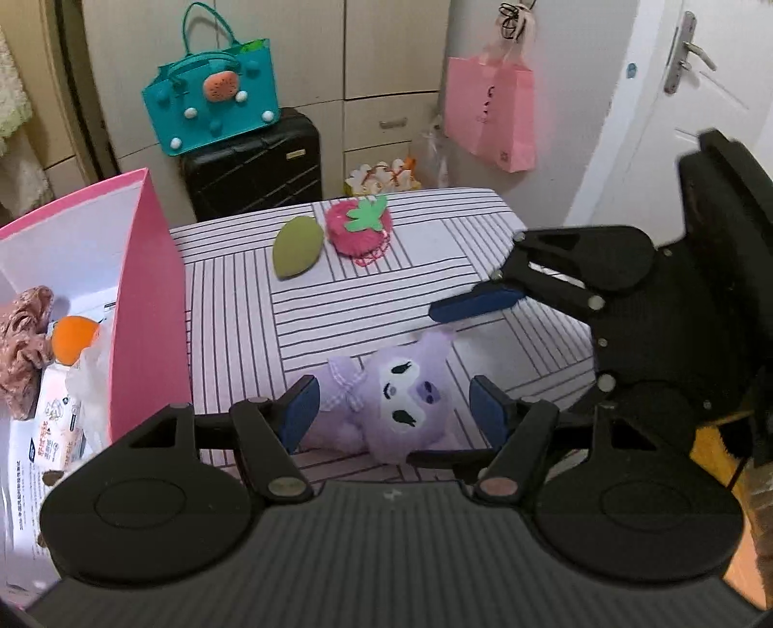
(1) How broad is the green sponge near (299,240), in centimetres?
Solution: approximately 4.1 centimetres
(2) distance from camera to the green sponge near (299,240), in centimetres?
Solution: approximately 28.2 centimetres
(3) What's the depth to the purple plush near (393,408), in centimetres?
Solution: approximately 18.9 centimetres
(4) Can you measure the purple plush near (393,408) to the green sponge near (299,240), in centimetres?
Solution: approximately 15.9 centimetres
